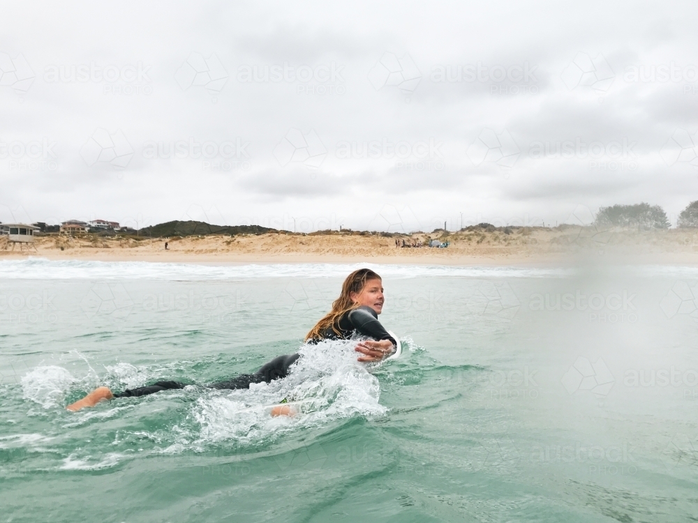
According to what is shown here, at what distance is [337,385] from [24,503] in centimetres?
281

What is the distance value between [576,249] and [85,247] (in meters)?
38.0

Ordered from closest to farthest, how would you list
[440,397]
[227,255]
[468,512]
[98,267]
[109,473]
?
[468,512], [109,473], [440,397], [98,267], [227,255]

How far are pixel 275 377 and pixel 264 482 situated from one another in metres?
2.36

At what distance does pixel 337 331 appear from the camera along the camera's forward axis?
5.50m

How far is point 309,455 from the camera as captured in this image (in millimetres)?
3801

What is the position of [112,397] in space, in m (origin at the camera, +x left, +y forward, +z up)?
(2.35, 4.93, -1.36)

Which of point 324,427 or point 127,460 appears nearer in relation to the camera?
point 127,460

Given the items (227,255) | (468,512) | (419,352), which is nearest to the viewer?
(468,512)

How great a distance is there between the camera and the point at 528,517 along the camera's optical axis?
2869 millimetres

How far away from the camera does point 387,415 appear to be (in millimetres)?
4680

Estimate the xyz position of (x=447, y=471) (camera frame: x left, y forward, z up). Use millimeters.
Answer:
(-689, 3479, -1479)

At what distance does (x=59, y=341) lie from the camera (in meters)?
8.57

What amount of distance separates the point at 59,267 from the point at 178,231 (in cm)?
1754

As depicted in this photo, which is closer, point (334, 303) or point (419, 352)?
point (334, 303)

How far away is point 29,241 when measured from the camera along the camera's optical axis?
3869cm

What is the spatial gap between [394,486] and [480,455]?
31.9 inches

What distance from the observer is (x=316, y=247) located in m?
36.5

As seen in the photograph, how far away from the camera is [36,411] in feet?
15.4

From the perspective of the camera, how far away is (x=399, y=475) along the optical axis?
3443mm

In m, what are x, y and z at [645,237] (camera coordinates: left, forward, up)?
(-7.80, 13.00, 0.63)

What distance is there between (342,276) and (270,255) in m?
12.4

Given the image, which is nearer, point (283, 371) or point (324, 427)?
point (324, 427)
